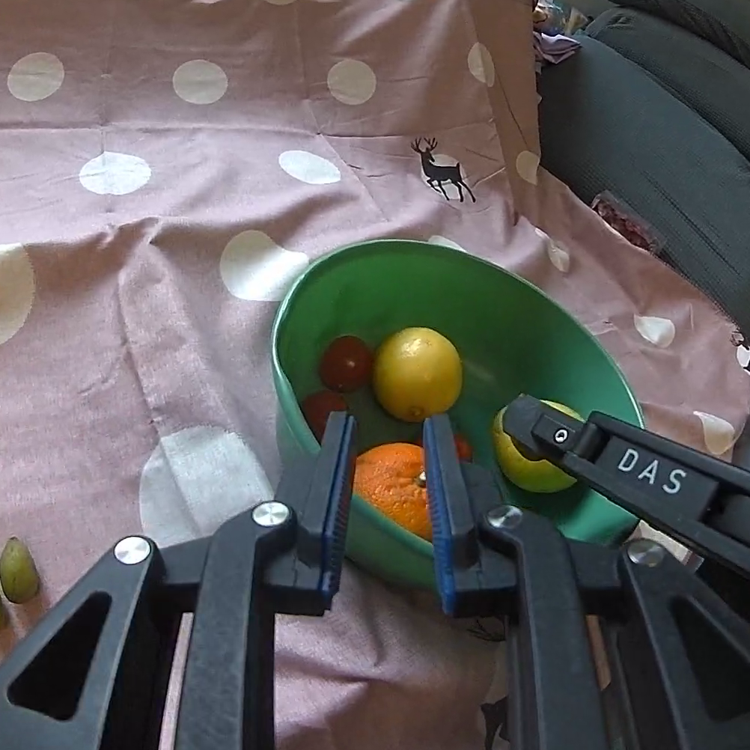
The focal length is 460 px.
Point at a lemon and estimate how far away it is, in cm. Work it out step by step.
Pixel: (418, 365)
Edges: (417, 327), (417, 421)
Apparent span = 421 − 327 = 94 px
Real span ≈ 5.2 cm
Distance from the camera = focal length × real span / apparent span = 460 × 5.2 / 94 = 25.4 cm
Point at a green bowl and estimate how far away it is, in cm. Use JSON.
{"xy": [518, 341], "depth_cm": 30.2}
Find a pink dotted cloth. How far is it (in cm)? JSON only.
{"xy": [73, 166], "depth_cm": 31.4}
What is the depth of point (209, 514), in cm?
16.5
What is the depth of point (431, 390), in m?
0.246
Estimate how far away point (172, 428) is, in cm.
18.8
